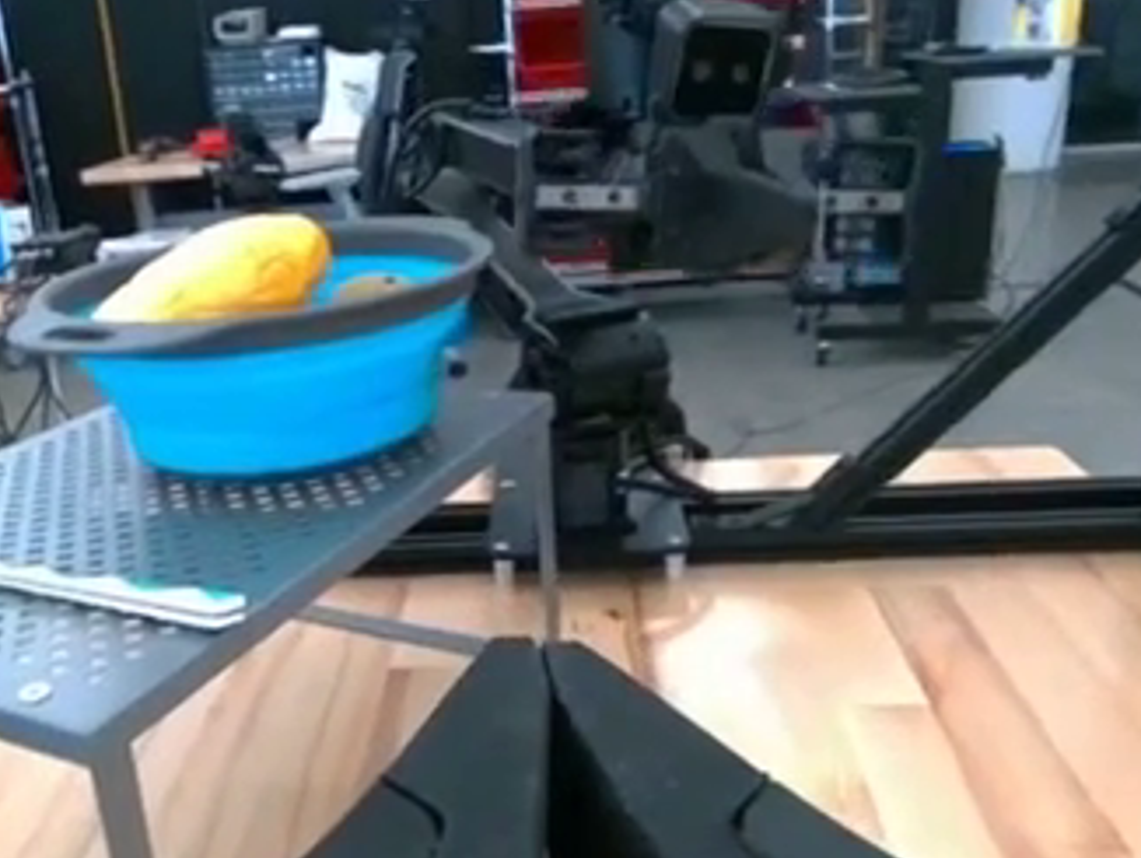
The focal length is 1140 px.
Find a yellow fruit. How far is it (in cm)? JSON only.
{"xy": [215, 264], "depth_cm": 47.3}
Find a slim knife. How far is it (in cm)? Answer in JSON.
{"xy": [29, 579], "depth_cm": 39.5}
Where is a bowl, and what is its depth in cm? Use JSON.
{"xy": [267, 372], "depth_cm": 42.8}
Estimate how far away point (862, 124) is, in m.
3.642
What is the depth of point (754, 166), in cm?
47.8
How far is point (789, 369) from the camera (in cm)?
374.8
